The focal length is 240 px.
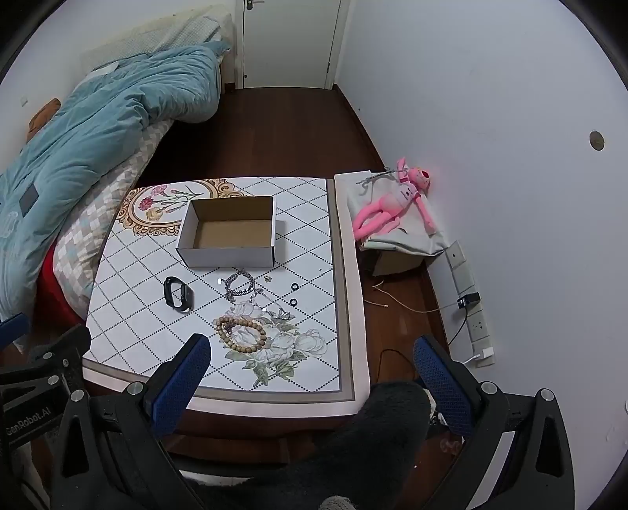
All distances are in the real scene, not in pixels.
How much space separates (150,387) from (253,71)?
243.8cm

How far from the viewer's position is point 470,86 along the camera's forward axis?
1.615 feet

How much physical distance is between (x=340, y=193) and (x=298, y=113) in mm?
1397

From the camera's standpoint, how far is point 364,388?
374mm

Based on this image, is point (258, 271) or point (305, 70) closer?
point (258, 271)

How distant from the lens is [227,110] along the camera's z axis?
4.996ft

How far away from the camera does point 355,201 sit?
2.953 feet

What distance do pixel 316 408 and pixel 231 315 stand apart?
216 millimetres

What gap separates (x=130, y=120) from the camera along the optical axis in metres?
0.483

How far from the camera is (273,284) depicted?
446 millimetres

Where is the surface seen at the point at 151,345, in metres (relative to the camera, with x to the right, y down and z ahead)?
(-0.294, 0.142, 0.356)

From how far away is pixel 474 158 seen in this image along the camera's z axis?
1.913 ft

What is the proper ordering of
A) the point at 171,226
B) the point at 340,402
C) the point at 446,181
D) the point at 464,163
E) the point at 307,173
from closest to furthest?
the point at 340,402 → the point at 171,226 → the point at 464,163 → the point at 446,181 → the point at 307,173

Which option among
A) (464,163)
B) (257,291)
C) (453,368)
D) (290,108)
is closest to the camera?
(453,368)

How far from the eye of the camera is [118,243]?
43.8 centimetres

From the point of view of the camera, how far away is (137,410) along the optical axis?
0.050 m

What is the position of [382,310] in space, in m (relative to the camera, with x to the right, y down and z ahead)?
(0.276, 0.171, 0.920)

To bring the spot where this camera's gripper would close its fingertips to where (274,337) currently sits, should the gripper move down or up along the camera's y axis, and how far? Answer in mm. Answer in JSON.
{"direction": "down", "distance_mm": 83}

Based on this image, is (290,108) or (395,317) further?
(290,108)

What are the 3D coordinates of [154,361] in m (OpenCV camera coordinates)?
(-0.282, 0.170, 0.343)

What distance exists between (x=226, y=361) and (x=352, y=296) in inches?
10.13

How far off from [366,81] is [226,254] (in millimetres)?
1559

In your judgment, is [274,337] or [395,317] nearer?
[274,337]

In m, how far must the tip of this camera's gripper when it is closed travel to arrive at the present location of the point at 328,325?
0.302

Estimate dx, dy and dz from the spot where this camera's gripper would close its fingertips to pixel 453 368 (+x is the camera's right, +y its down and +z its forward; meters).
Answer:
(0.052, 0.002, -0.055)

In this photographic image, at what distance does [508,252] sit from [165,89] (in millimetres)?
1273

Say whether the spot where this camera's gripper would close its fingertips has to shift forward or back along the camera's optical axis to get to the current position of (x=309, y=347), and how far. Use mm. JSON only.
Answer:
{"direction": "forward", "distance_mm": 270}
